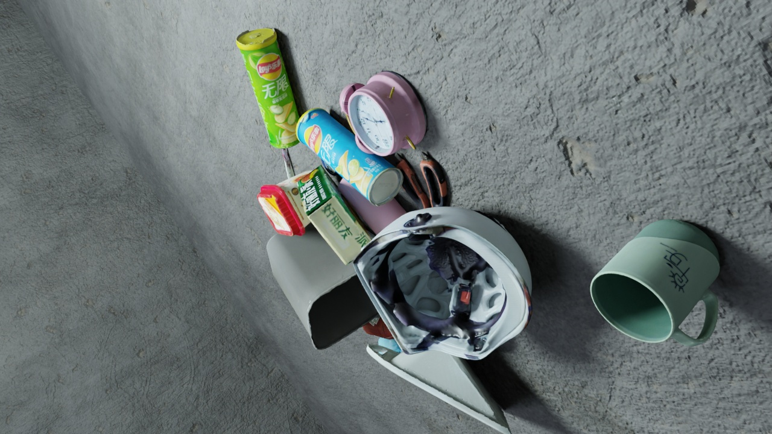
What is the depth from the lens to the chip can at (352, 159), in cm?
91.8
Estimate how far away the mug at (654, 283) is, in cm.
54.3
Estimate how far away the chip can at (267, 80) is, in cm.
102.2
